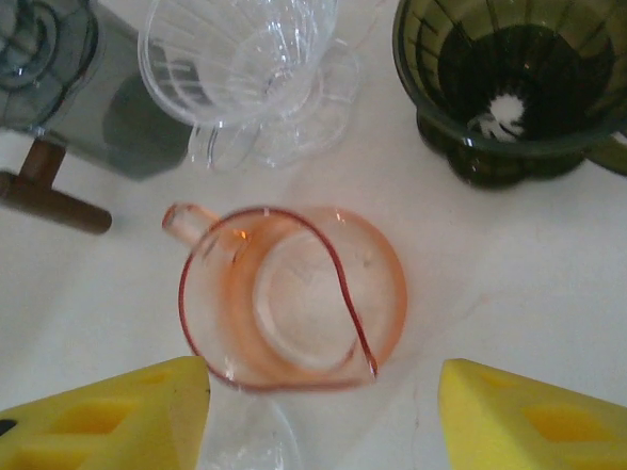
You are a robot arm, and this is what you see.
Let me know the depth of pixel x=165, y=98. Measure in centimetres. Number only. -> 20.7
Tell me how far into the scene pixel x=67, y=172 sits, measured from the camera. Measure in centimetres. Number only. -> 32.7
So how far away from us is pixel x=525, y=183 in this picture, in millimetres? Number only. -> 224
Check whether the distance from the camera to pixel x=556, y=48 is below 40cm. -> yes
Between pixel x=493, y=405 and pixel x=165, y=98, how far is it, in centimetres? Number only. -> 19.7
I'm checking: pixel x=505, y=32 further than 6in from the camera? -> yes
